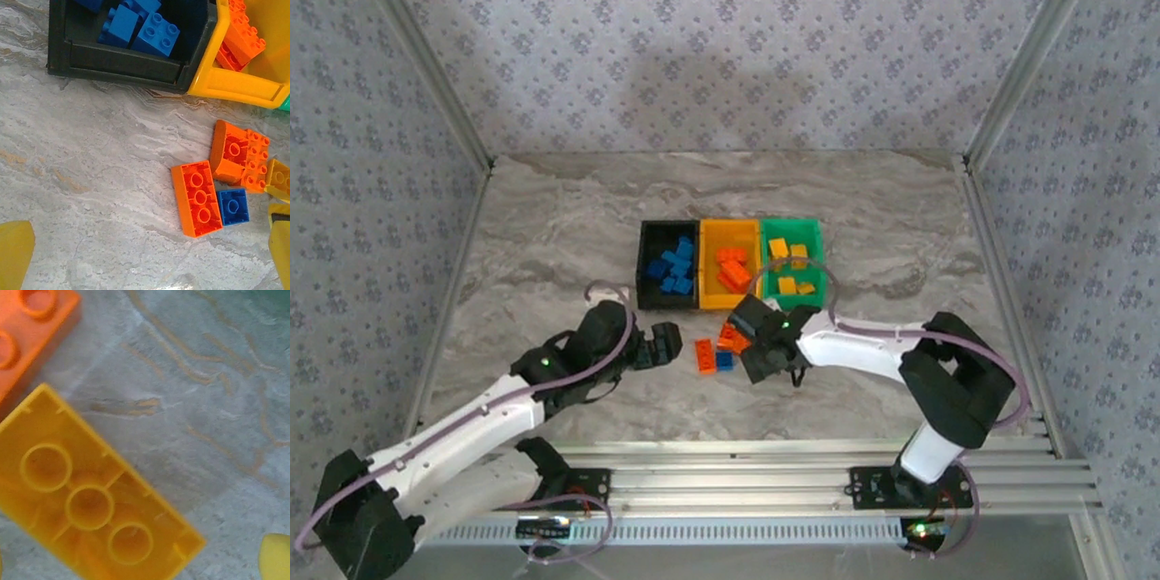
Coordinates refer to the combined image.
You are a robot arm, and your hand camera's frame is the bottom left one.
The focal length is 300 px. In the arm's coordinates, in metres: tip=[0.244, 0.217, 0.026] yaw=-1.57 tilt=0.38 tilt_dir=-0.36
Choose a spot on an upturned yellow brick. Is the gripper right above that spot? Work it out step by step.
Upturned yellow brick: pixel (81, 505)
Going straight down, the gripper lands at: (130, 551)
Gap right in the picture ~ -0.014 m
Gap up in the picture ~ 0.017 m
Picture right, in the arm's axes = (cos(yaw), sin(yaw)) = (cos(-1.57), sin(-1.57)) = (0.001, -1.000)
Picture up, in the arm's axes = (-sin(yaw), cos(yaw)) = (1.000, 0.001)
Move = gap right * picture right + gap up * picture up = -0.014 * (0.001, -1.000) + 0.017 * (1.000, 0.001) = (0.017, 0.014) m
Goal = tip + move = (0.244, 0.217) + (0.017, 0.014) = (0.261, 0.231) m
Distance to move = sqrt(0.017**2 + 0.014**2) = 0.022 m
Lined up (within 0.02 m)? 0.022 >= 0.02, so no
